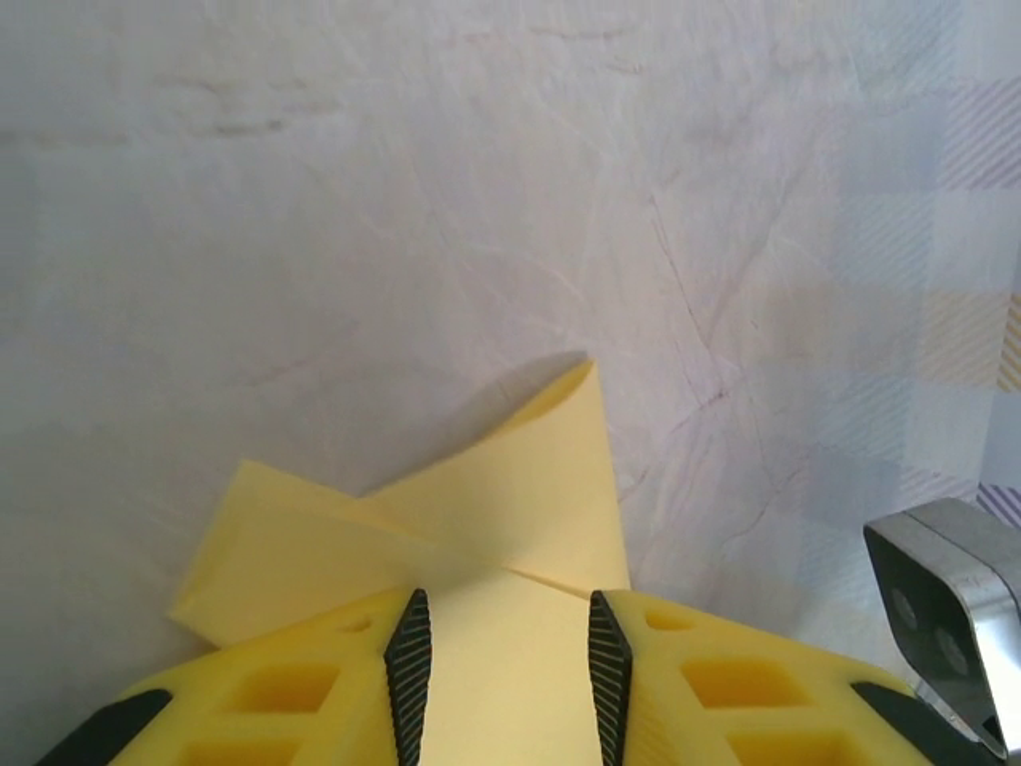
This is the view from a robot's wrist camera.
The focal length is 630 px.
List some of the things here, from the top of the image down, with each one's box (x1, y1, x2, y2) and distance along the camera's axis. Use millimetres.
folded yellow paper: [172, 364, 629, 766], 110 mm
silver metal device: [865, 499, 1021, 766], 129 mm

